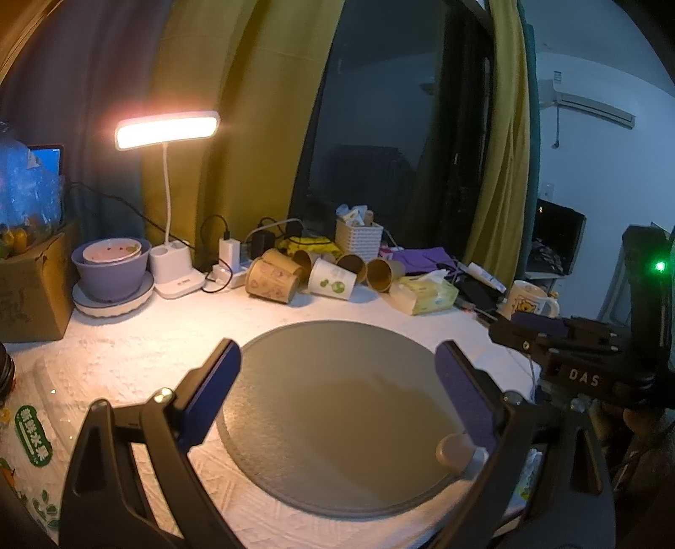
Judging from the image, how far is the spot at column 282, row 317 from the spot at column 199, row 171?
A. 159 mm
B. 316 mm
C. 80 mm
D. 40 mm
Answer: B
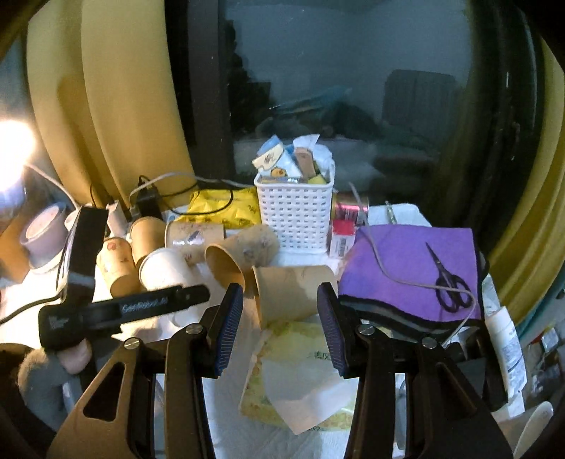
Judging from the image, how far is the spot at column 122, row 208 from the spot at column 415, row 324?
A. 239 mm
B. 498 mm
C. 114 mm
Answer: B
